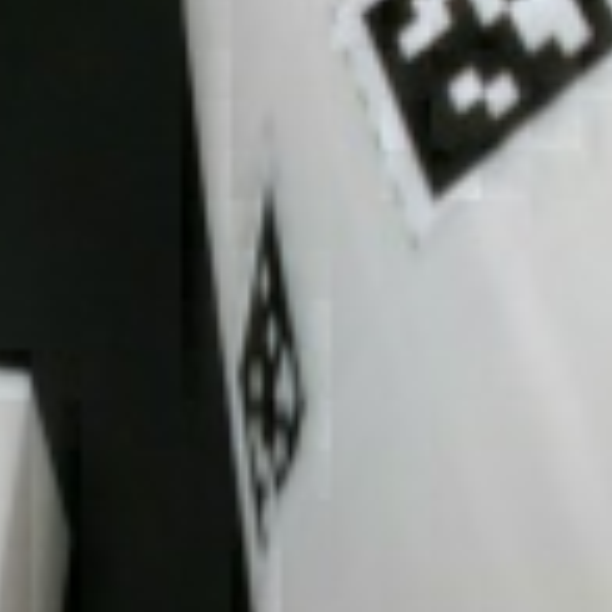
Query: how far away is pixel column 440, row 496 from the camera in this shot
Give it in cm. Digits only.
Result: 8.3
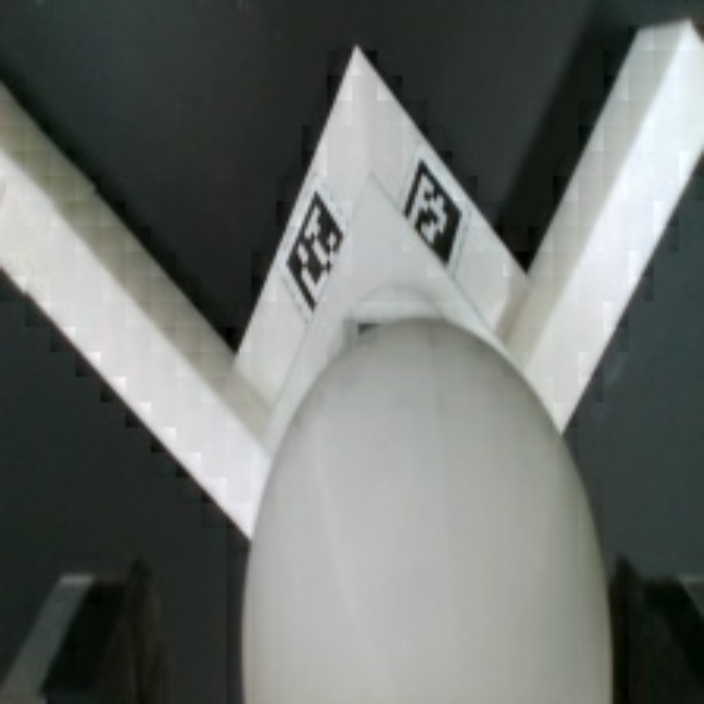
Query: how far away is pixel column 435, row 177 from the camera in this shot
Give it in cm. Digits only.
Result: 18.8
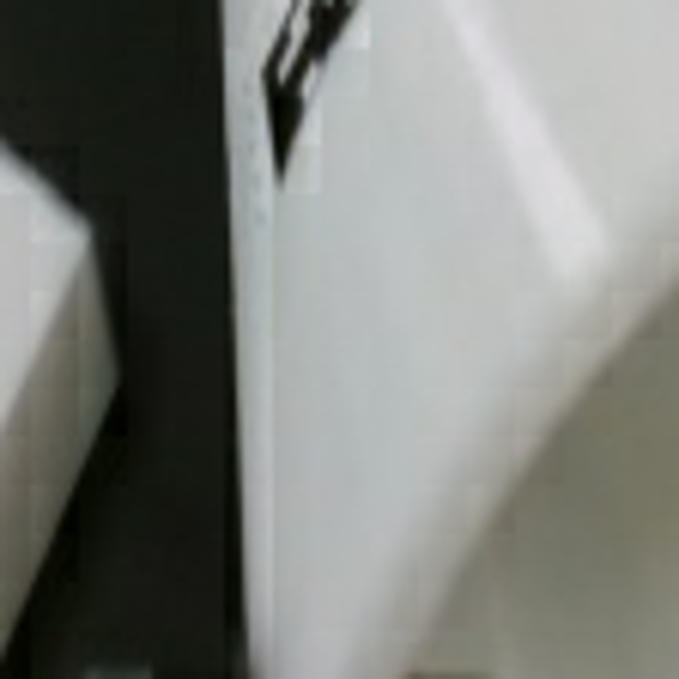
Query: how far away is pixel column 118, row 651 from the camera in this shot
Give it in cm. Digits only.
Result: 16.4
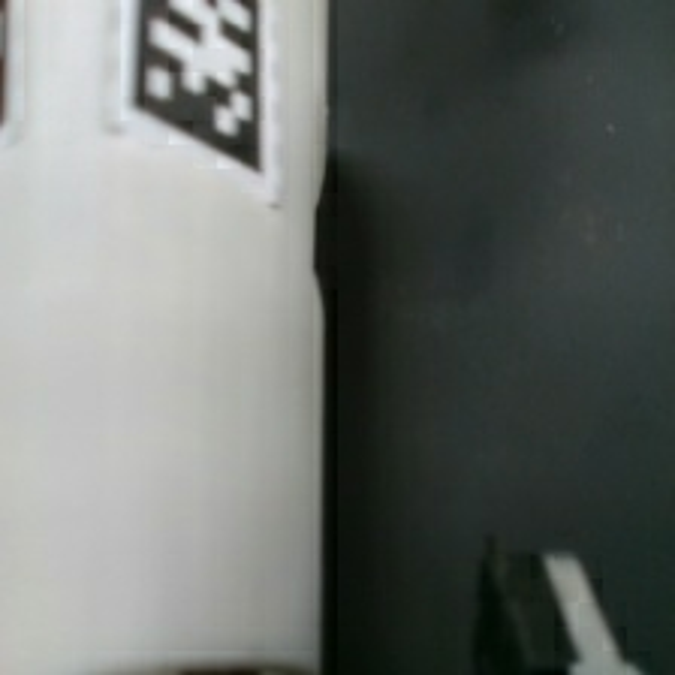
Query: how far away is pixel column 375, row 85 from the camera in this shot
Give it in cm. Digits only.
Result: 15.4
